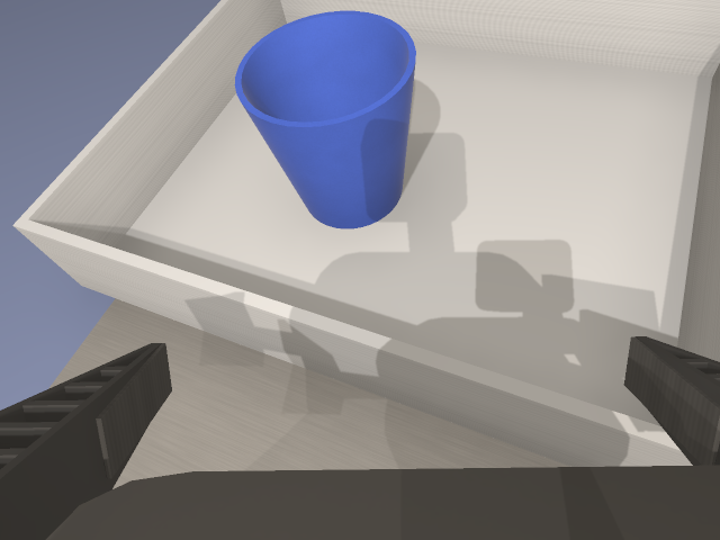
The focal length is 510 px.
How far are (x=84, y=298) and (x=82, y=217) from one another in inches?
1.83

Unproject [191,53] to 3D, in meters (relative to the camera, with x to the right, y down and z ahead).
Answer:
(-0.103, -0.132, 0.315)

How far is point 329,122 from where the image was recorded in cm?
20.6

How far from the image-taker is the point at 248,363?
0.249 meters

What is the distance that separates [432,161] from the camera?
0.984 ft

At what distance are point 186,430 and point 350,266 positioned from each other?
0.111m

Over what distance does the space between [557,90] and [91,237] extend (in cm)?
28.7

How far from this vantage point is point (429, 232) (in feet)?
0.893

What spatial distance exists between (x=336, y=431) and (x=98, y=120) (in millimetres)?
298

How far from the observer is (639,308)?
0.232m

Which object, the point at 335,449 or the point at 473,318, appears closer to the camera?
the point at 335,449

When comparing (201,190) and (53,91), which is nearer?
(201,190)

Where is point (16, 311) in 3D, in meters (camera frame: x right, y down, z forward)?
(-0.194, 0.023, 0.290)

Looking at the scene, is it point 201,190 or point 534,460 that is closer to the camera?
point 534,460

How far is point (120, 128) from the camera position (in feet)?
0.923

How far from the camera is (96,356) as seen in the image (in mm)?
264

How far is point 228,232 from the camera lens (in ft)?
0.961
